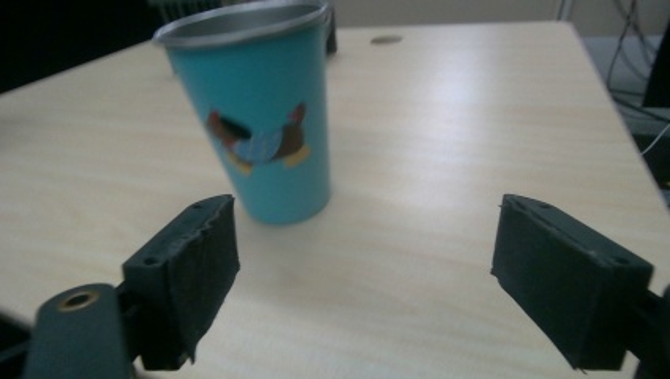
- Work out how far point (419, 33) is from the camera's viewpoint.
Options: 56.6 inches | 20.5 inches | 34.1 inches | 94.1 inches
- 20.5 inches
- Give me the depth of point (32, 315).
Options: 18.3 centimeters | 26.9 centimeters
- 18.3 centimeters
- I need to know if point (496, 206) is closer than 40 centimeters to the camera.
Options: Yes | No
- Yes
